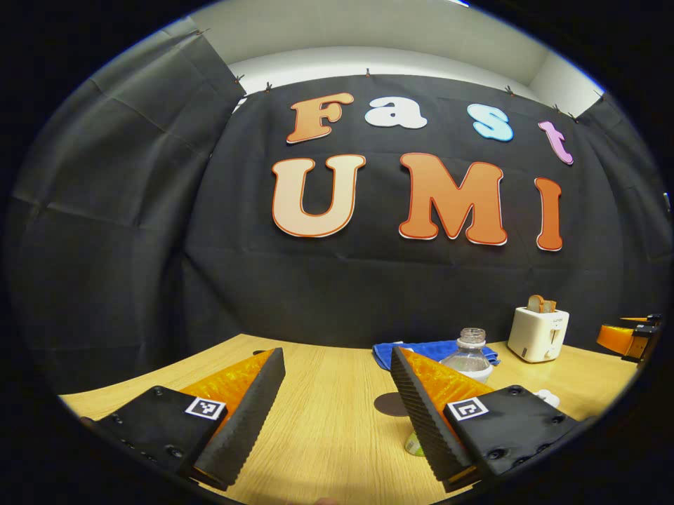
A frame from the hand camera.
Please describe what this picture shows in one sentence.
A fisheye view shows two black and orange gripper fingers over a light wooden table holding a clear bottle, a blue cloth and a white toaster, with colourful letters spelling "Fast UMI" on a black backdrop behind it.
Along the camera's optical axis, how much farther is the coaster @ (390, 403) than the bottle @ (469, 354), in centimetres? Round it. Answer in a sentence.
My estimate is 14 centimeters.
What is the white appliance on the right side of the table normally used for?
It is normally used for browning slices of bread with heat.
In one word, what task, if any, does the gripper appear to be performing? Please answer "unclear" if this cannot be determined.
Unclear
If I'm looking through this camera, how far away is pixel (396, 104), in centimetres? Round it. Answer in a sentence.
It's about 70 centimeters away.
